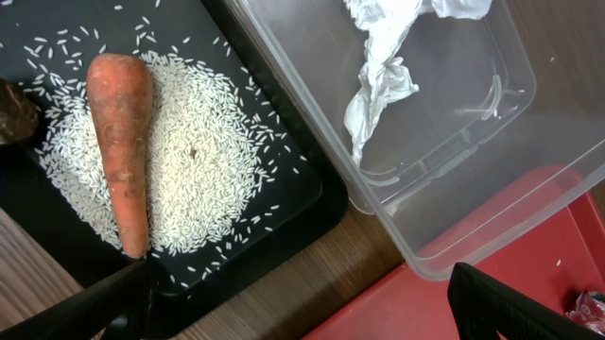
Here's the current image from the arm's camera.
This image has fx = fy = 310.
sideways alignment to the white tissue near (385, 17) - right: 6 cm
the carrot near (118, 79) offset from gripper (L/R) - left: 11 cm
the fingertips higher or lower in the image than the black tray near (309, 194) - lower
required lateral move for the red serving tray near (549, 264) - right
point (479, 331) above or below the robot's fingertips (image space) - below
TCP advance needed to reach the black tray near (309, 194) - 15 cm
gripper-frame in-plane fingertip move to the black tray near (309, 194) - right: 1 cm, down: 6 cm
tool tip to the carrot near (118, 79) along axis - 12 cm
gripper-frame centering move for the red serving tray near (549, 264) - right: 25 cm, down: 15 cm
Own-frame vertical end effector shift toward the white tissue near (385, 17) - up
